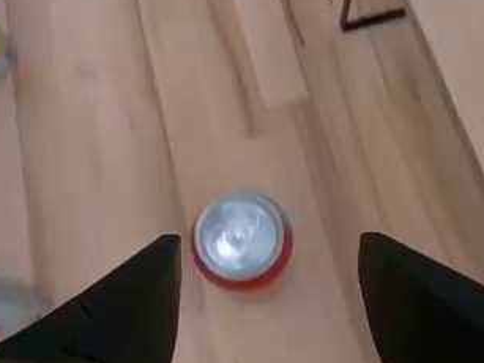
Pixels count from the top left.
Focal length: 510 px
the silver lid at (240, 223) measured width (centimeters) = 5.4
